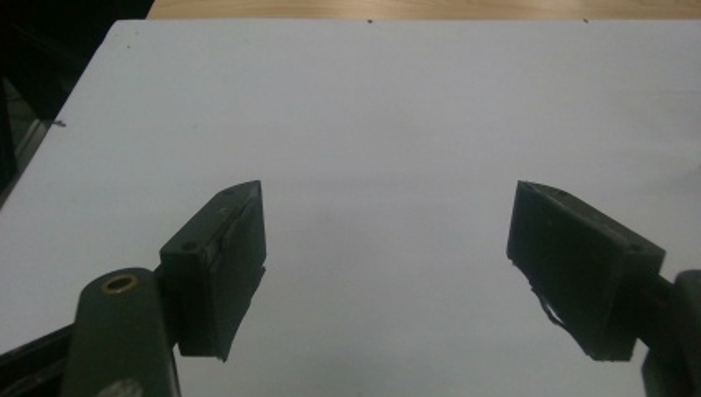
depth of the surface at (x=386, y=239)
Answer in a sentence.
Judging by eye, the surface at (x=386, y=239) is 0.17 m from the camera.
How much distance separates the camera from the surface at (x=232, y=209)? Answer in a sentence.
From the viewpoint of this photo, the surface at (x=232, y=209) is 0.08 m away.
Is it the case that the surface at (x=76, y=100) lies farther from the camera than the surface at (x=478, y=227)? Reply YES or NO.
YES.
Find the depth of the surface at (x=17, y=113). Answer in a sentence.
The surface at (x=17, y=113) lies at roughly 1.06 m from the camera.
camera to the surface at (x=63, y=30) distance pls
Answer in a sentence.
The distance between the lens and the surface at (x=63, y=30) is 1.03 m.
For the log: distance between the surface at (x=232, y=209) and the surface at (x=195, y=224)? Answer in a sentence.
A string stretched from the surface at (x=232, y=209) to the surface at (x=195, y=224) would measure 0.01 m.
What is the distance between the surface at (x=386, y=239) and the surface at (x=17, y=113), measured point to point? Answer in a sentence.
The distance from the surface at (x=386, y=239) to the surface at (x=17, y=113) is 1.37 m.
